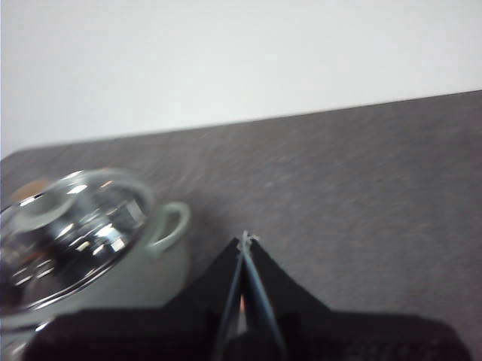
Prompt: If the lid were removed, would the number of items to the right of the gripper, from the camera's view, go down?
Response: No.

Prompt: Would cropping away the right half of this picture keep the lid in view?
Response: Yes.

